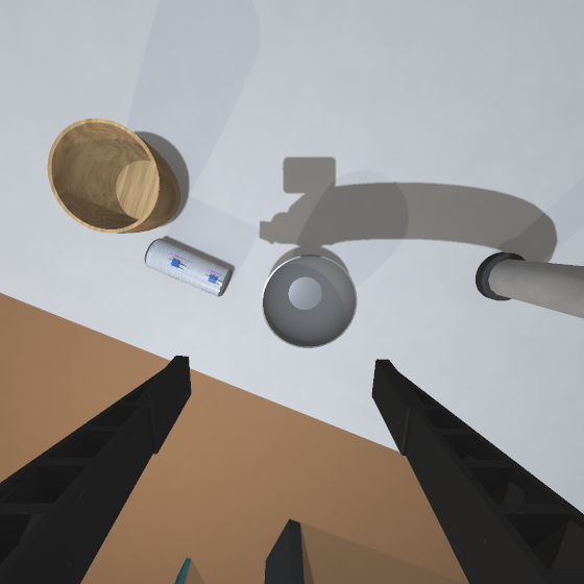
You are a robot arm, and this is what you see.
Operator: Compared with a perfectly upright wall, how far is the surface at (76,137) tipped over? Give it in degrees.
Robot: ~1 degree
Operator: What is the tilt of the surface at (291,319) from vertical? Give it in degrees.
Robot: ~42 degrees
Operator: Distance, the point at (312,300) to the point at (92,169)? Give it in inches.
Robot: ~15.9 in
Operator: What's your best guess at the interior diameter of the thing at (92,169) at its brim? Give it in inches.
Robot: ~5.0 in
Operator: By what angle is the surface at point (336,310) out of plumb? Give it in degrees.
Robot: ~35 degrees
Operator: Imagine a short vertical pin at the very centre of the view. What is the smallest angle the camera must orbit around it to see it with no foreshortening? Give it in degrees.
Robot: ~78 degrees
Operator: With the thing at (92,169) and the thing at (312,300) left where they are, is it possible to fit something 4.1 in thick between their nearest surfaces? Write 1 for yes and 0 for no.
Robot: 1
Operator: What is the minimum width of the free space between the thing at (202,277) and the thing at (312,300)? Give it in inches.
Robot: ~2.6 in
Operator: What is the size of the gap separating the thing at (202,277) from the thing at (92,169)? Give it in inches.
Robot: ~0.6 in
